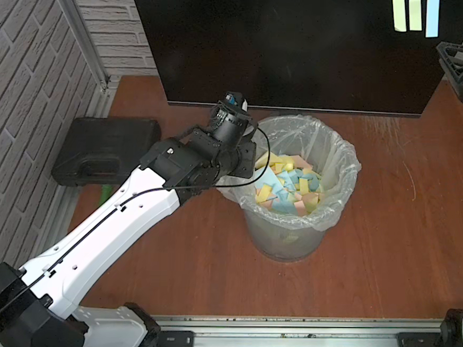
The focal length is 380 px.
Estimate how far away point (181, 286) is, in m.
0.843
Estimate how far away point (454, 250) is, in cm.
89.6
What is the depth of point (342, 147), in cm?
74.9
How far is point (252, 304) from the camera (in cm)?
81.7
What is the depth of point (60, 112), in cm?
102.4
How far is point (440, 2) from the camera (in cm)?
64.5
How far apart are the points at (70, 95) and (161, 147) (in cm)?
69.9
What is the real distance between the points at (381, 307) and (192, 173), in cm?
57.0
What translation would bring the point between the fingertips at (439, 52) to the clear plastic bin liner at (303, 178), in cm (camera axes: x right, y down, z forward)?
-20.6, 25.1, 25.4
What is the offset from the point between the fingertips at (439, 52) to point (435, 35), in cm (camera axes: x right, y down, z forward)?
-0.3, -3.1, 1.2
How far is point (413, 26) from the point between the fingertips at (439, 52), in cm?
6.3
